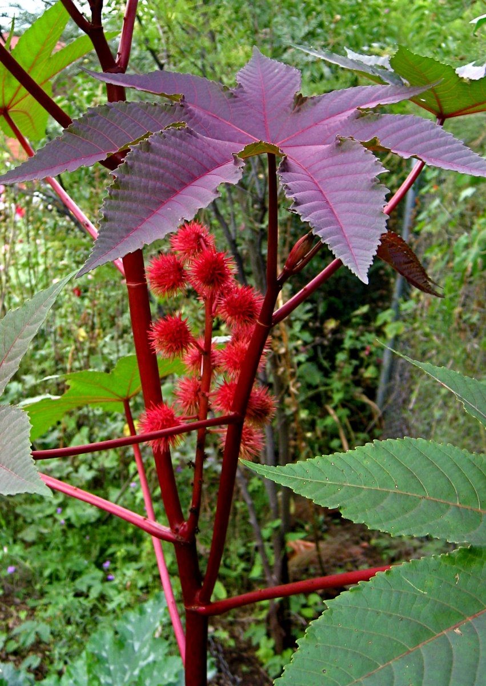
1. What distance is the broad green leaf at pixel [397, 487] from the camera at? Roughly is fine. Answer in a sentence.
Relative to the camera, the broad green leaf at pixel [397, 487] sits at a depth of 0.55 meters.
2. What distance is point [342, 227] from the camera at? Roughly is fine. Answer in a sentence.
Relative to the camera, point [342, 227] sits at a depth of 0.48 meters.
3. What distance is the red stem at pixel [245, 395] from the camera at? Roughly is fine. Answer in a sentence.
Relative to the camera, the red stem at pixel [245, 395] sits at a depth of 0.63 meters.
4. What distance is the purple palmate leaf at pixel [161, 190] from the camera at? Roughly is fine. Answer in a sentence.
Relative to the camera, the purple palmate leaf at pixel [161, 190] sits at a depth of 0.49 meters.
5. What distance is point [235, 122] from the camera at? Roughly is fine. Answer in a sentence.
Relative to the camera, point [235, 122] sits at a depth of 0.60 meters.
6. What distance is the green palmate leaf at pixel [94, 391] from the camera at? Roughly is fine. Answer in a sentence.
Relative to the camera, the green palmate leaf at pixel [94, 391] sits at a depth of 0.85 meters.
